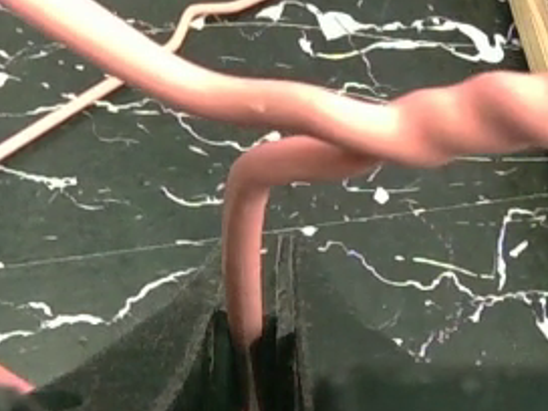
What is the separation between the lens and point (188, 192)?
0.970 ft

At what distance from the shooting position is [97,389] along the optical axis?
76mm

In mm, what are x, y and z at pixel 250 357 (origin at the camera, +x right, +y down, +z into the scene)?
(-3, 23, 122)

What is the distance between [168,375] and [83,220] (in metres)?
0.21

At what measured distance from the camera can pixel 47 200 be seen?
27.8cm

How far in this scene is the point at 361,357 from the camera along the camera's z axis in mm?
87

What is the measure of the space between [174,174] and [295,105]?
0.21 metres

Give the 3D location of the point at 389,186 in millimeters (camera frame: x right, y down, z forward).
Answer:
(47, -8, 323)

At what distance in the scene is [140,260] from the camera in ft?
0.92

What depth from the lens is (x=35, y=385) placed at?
10.13 inches

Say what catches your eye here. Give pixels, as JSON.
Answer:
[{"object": "held hanger", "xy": [544, 109]}]

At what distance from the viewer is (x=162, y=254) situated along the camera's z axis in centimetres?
28.5

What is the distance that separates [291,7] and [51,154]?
0.12m

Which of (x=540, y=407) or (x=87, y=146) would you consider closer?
(x=540, y=407)

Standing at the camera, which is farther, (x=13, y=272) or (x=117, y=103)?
(x=117, y=103)

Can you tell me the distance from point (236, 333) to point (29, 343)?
0.16 metres

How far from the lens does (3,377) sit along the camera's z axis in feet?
0.84

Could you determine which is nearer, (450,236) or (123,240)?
(123,240)
